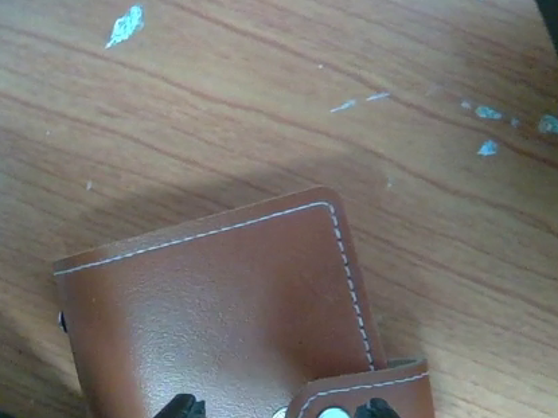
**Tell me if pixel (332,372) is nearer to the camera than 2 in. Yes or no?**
No.

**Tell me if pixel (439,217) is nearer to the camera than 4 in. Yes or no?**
No.

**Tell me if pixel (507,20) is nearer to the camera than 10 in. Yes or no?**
Yes.

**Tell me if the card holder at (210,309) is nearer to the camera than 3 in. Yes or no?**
No.

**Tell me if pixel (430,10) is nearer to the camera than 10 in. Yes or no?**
Yes.

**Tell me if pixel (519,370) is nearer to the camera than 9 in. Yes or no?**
Yes.

